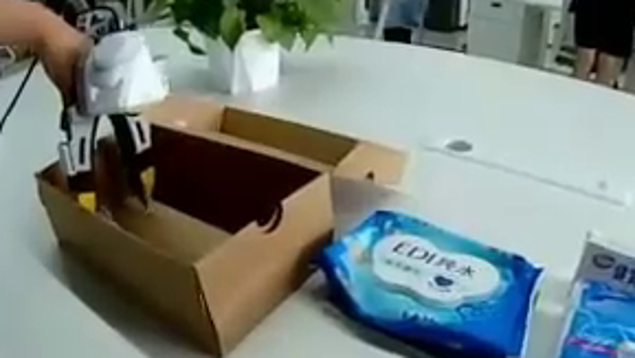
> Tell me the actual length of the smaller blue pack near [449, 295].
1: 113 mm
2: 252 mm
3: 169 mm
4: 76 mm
3
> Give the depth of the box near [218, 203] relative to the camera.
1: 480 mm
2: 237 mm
1
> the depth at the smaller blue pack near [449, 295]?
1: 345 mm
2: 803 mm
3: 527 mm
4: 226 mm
1
